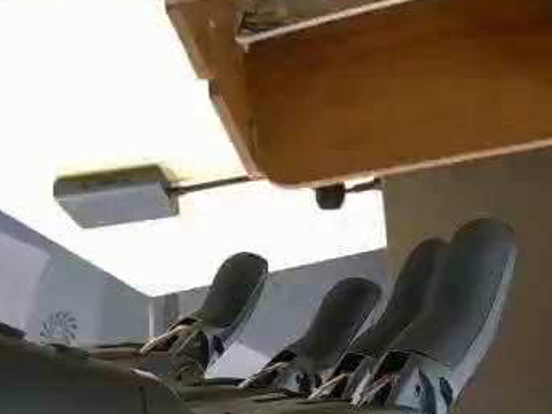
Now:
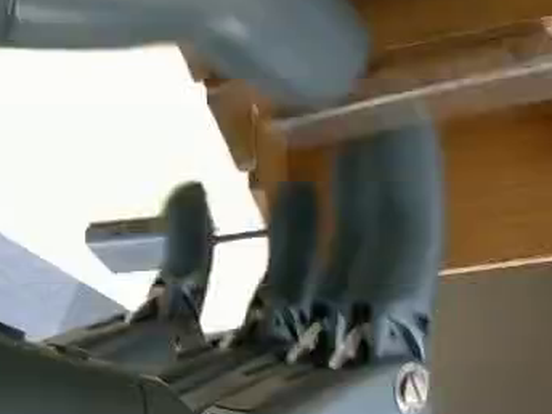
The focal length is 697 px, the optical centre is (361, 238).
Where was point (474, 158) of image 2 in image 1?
[418, 67]
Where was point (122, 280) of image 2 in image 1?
[91, 234]
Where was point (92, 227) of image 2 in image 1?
[59, 180]
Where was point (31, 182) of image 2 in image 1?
out of view
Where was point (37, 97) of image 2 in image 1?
out of view
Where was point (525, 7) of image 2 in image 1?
out of view
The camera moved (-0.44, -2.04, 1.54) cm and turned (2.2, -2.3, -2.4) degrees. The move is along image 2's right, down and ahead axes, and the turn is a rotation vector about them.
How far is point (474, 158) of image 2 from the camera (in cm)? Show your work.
In image 1: (418, 67)
Lens distortion: small
Corrected for the turn = (418, 67) rotated by (-2.2, 2.3, 2.4) degrees = (452, 98)
Shift in y = 98 - 158 = -60 px
Pixels from centre = 98 - 238 = -140 px
Depth = (focal length * move down - pixels from centre * move ahead) / shift = (697 * (-2.04) - (-140) * 1.54) / (-60) = (-1421.88 - (-215.6)) / (-60) = -1206.28 / (-60) = 20.1 cm
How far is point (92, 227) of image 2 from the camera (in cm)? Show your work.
In image 1: (59, 180)
Lens distortion: small
Corrected for the turn = (59, 180) rotated by (-2.2, 2.3, 2.4) degrees = (95, 196)
Shift in y = 196 - 227 = -31 px
Pixels from centre = 196 - 238 = -42 px
Depth = (focal length * move down - pixels from centre * move ahead) / shift = (697 * (-2.04) - (-42) * 1.54) / (-31) = (-1421.88 - (-64.68)) / (-31) = -1357.2 / (-31) = 43.8 cm
